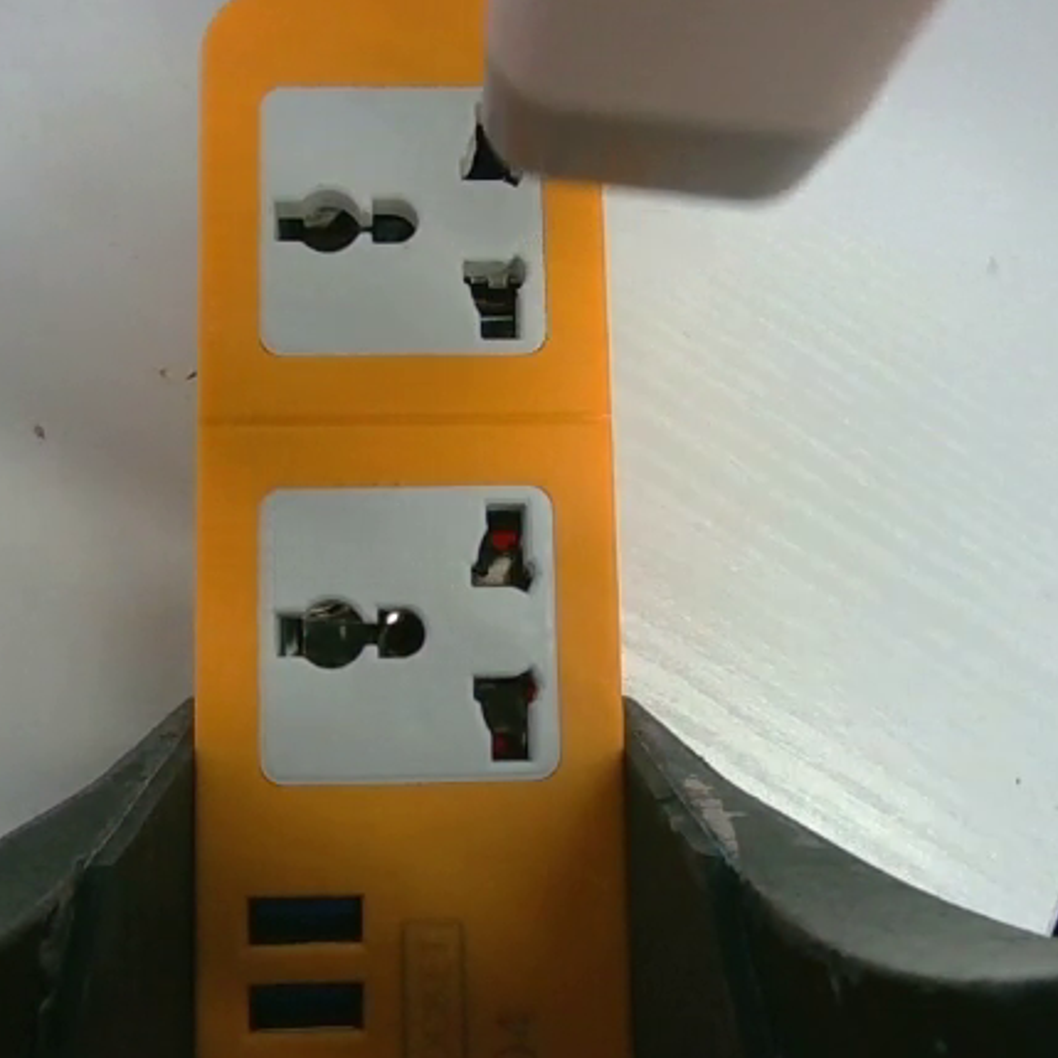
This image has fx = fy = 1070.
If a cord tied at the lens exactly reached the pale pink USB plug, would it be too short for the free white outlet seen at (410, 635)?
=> yes
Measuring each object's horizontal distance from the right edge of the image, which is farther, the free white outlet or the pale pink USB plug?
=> the free white outlet
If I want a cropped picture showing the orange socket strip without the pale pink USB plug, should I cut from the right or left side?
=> right
